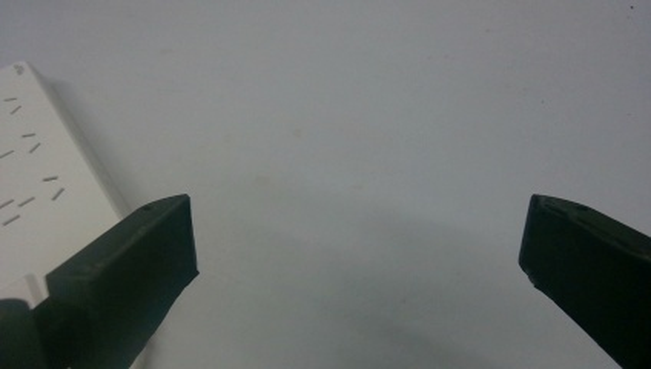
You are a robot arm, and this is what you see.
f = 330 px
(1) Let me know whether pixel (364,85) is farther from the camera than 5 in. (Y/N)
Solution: Y
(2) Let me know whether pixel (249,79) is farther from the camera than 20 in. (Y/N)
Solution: N
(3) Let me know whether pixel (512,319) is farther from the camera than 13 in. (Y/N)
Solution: N
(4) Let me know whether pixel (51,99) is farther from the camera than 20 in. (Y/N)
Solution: N
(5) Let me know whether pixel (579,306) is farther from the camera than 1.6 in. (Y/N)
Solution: Y
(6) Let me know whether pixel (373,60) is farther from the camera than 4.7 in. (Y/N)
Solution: Y
